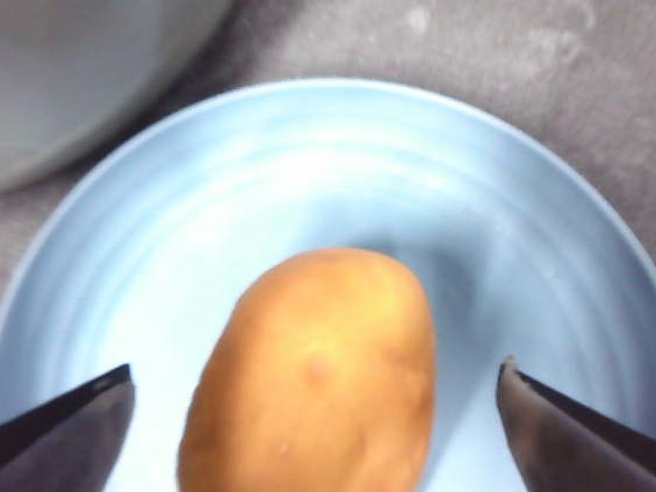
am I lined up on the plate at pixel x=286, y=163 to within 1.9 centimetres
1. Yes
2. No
2
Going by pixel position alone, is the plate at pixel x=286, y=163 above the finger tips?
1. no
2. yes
2
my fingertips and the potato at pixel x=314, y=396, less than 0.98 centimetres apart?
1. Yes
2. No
2
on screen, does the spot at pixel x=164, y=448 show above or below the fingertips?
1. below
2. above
1
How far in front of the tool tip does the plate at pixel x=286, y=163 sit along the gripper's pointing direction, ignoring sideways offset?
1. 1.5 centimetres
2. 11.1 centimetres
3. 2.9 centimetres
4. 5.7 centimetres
4
